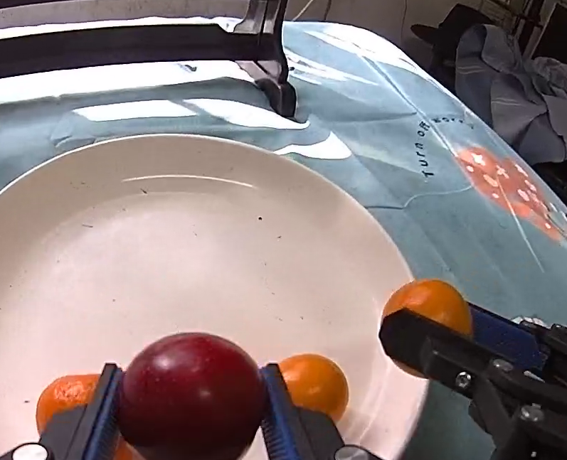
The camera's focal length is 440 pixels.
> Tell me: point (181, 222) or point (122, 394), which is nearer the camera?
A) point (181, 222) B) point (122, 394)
B
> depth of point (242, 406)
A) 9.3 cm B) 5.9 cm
A
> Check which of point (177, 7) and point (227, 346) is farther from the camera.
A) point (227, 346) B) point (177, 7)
B
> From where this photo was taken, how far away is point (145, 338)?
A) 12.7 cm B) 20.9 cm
B
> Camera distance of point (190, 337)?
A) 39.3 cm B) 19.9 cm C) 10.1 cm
C
